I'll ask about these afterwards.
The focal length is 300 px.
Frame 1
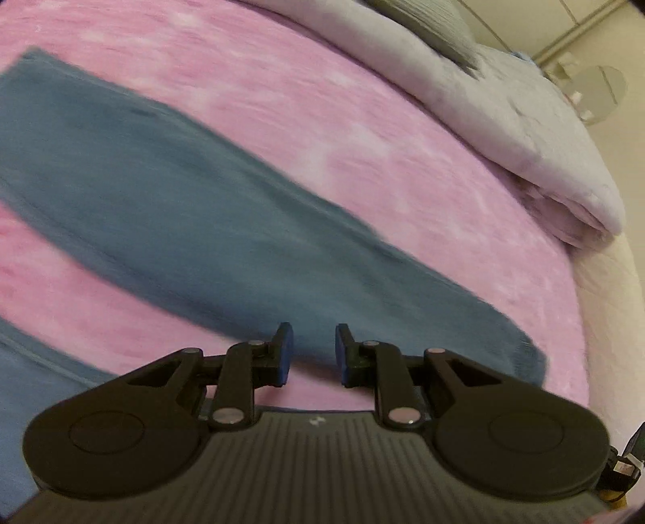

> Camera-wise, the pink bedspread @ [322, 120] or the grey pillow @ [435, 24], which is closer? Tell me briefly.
The pink bedspread, by the look of it.
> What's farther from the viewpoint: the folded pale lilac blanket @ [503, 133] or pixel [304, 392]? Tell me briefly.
The folded pale lilac blanket @ [503, 133] sits farther back.
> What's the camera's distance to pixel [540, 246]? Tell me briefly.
Depth: 677 mm.
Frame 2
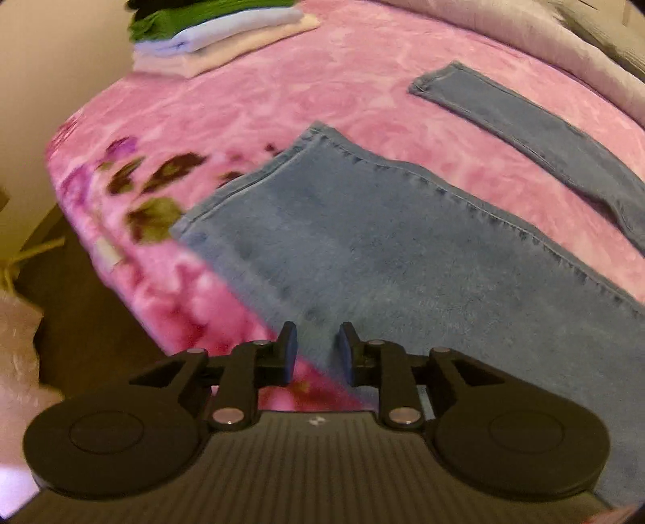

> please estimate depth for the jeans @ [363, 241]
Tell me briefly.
201 mm, roughly.
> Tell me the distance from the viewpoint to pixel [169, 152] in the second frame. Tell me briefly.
The camera is 265 mm from pixel [169, 152] in the second frame.
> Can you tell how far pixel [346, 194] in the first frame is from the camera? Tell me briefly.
I'd say 345 mm.
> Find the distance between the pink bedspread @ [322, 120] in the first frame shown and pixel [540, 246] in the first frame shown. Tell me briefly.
approx 692 mm
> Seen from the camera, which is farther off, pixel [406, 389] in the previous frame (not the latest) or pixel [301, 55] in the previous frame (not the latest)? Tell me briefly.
Pixel [301, 55] in the previous frame (not the latest) lies farther out.
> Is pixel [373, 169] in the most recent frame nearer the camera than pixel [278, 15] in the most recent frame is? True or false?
True
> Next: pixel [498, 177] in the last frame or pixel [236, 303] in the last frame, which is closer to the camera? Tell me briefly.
It looks like pixel [236, 303] in the last frame is nearer.
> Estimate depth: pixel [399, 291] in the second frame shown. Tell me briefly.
Maybe 182 mm.
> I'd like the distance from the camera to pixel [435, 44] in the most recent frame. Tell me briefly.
About 430 mm.
